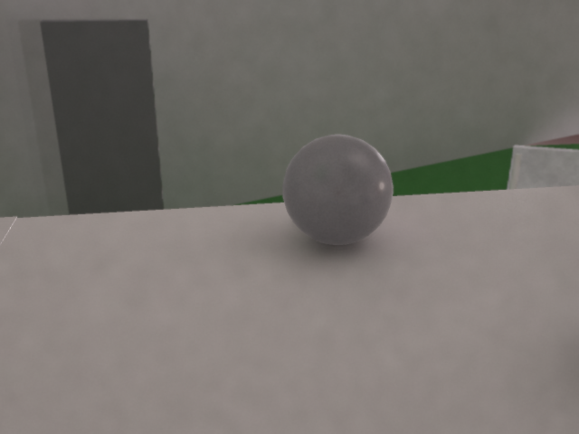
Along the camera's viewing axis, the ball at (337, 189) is 0.22 meters out.
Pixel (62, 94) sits 2.88 meters from the camera.
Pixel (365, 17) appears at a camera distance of 4.11 meters.
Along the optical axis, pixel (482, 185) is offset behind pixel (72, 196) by 1.38 meters.
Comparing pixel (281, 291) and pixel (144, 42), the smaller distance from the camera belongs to pixel (281, 291).
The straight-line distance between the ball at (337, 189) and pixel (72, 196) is 3.07 meters.
